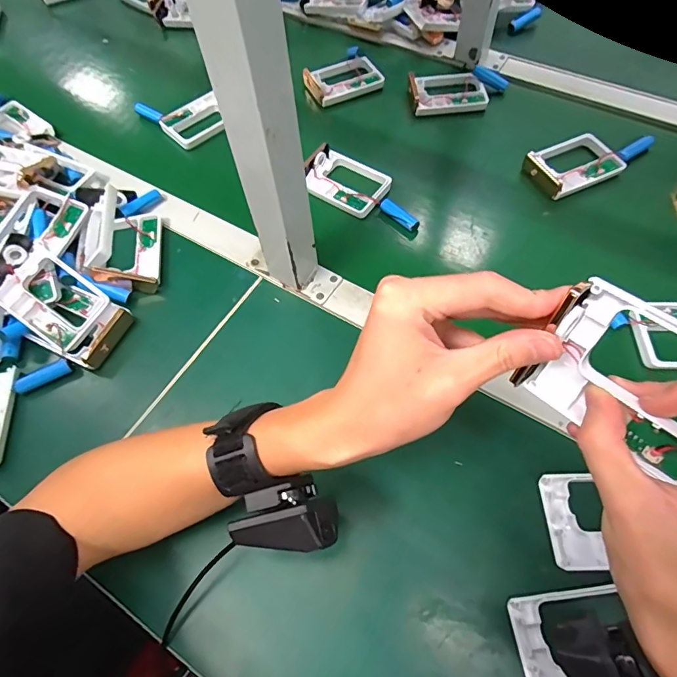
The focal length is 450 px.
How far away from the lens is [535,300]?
203 millimetres

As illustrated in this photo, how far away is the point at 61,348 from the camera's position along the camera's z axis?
42.9 centimetres

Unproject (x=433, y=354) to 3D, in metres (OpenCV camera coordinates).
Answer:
(0.045, 0.008, 0.211)

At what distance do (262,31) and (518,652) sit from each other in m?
0.431

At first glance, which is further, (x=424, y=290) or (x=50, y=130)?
(x=50, y=130)

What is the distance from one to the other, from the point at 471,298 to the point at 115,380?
0.363 metres

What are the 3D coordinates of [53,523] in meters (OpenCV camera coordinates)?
(-0.179, 0.117, 0.281)

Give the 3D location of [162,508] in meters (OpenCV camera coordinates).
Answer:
(-0.112, 0.108, 0.284)

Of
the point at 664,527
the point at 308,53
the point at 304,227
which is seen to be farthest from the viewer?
the point at 308,53

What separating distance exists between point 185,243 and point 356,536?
35.8cm

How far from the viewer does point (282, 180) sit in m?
0.344

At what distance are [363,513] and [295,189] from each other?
0.891 feet

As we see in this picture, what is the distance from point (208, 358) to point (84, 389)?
0.120 meters

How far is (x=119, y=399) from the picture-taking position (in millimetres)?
420

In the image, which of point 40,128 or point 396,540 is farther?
point 40,128

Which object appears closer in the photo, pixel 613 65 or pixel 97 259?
pixel 97 259

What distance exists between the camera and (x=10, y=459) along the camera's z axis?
39.7 centimetres

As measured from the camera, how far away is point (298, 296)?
1.512 ft

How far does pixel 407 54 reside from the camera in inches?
26.78

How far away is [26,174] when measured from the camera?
485mm

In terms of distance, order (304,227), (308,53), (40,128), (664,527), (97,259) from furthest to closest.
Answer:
1. (308,53)
2. (40,128)
3. (97,259)
4. (304,227)
5. (664,527)

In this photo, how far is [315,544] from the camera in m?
0.256

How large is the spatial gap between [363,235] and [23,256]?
34.4cm
